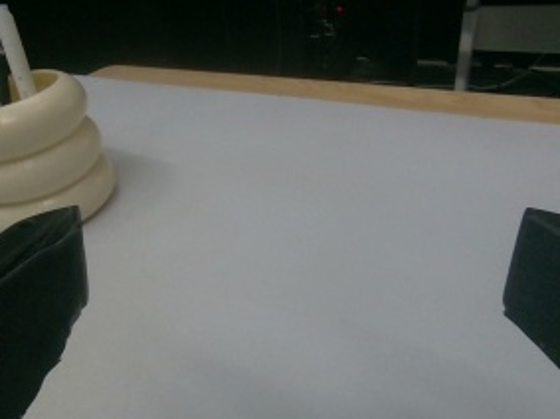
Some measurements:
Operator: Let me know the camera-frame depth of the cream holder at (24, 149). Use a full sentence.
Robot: The distance between the lens and the cream holder at (24, 149) is 26.3 cm.
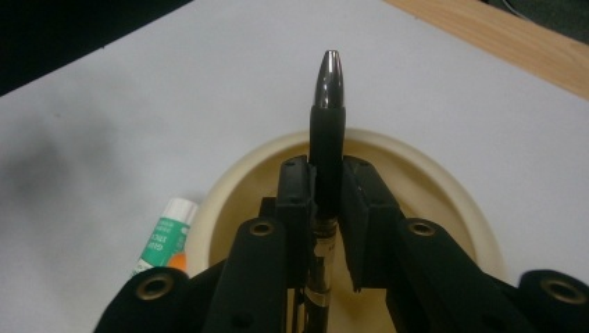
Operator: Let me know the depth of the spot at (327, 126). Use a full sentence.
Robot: The distance between the lens and the spot at (327, 126) is 8.0 cm.
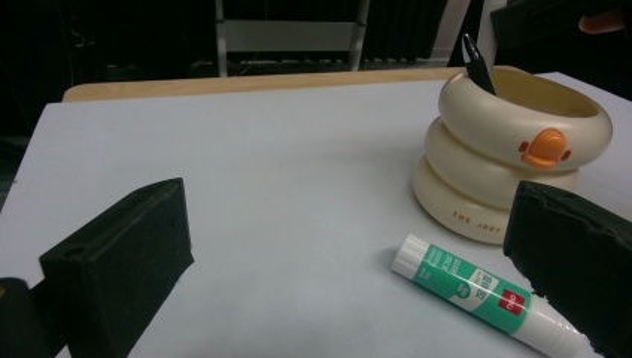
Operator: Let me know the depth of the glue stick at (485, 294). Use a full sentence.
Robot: The distance between the lens and the glue stick at (485, 294) is 17.3 cm.
